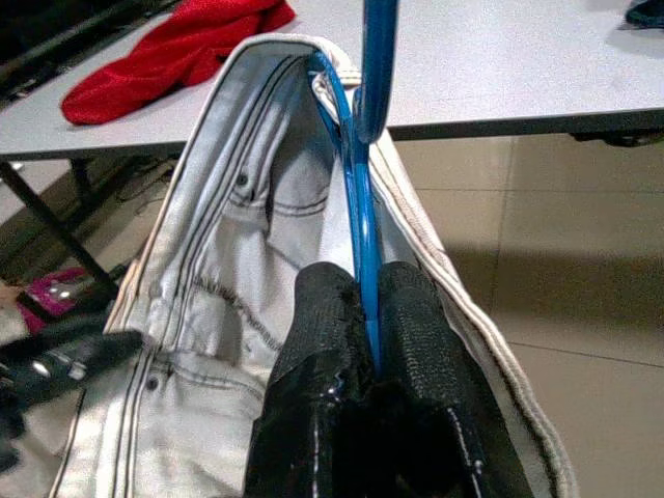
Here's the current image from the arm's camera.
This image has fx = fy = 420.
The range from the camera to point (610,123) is 271 millimetres.
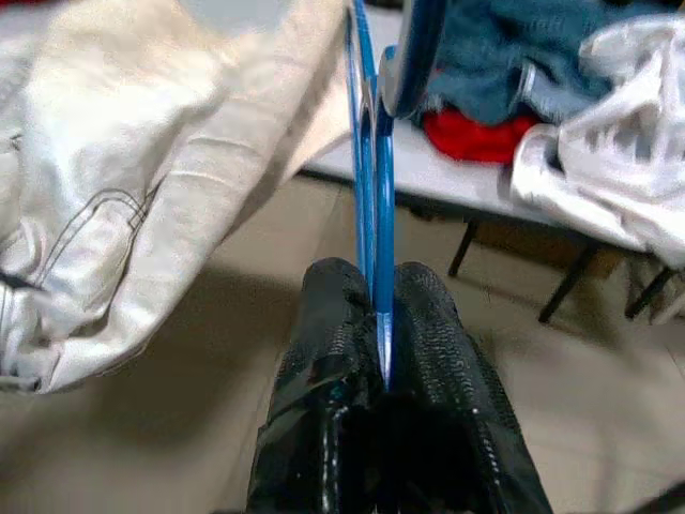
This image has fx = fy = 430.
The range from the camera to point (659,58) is 372 millimetres.
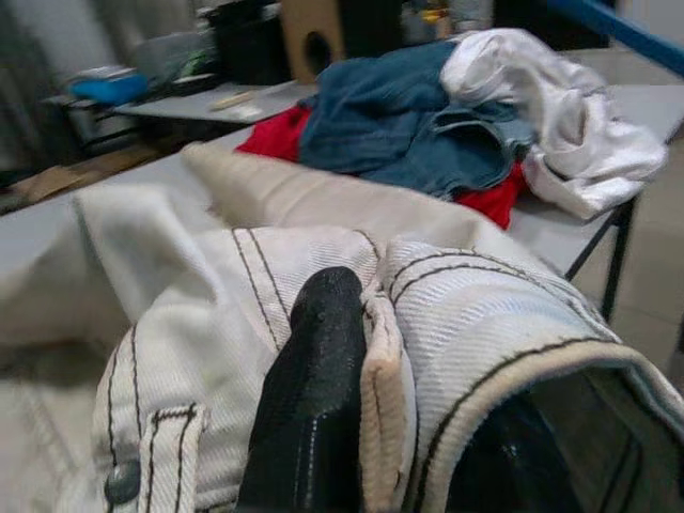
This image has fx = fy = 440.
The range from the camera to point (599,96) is 500 millimetres.
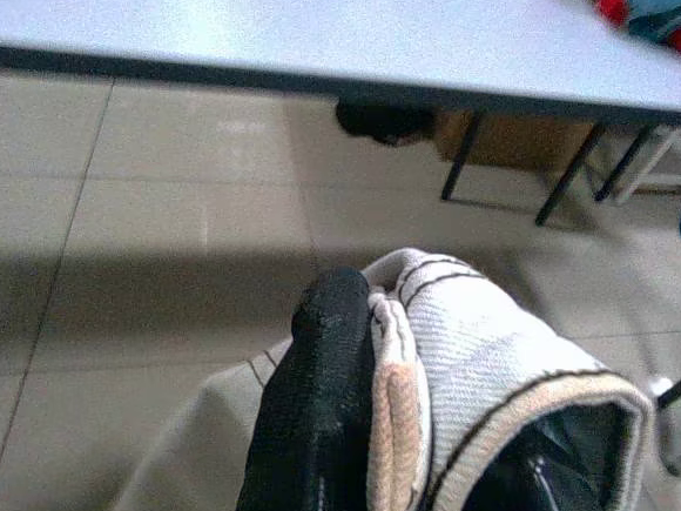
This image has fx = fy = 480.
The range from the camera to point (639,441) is 65 millimetres.
